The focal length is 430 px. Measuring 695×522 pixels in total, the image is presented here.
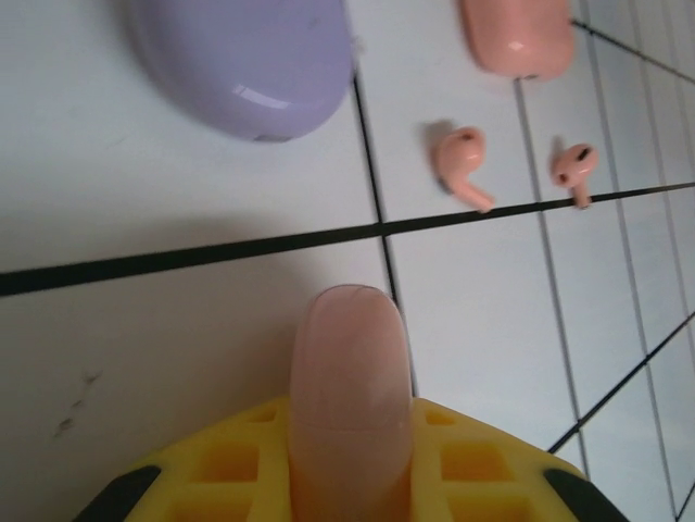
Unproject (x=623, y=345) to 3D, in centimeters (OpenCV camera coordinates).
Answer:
(15.5, 4.5, 23.6)

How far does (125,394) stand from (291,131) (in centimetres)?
6.3

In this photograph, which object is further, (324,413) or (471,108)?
(471,108)

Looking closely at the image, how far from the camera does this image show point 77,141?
0.261 feet

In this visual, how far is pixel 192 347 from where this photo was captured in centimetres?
8.9

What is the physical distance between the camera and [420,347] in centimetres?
13.2

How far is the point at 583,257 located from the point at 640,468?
0.124 m

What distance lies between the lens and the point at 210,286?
93 mm

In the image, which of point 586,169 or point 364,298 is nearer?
point 364,298

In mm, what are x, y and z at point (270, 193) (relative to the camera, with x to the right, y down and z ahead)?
(-18, -17, 105)

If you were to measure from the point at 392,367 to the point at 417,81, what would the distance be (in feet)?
0.357

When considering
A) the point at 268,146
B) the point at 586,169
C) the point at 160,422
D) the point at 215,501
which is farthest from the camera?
the point at 586,169

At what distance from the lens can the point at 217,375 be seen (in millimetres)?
92

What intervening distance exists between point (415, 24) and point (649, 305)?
9.29 inches

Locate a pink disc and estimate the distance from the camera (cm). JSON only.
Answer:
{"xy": [350, 360], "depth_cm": 7.1}

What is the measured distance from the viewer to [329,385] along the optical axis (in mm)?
70

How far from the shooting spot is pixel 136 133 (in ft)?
0.283

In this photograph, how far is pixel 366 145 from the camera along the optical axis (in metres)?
0.127
